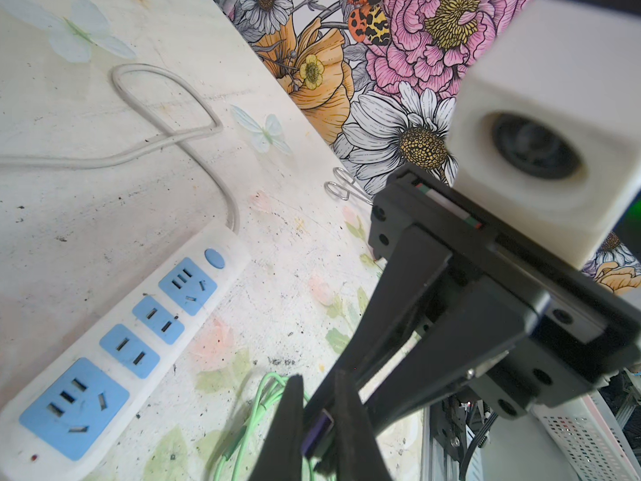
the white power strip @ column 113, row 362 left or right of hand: left
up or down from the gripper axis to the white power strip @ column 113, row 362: down
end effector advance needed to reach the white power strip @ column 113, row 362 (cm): 6.0
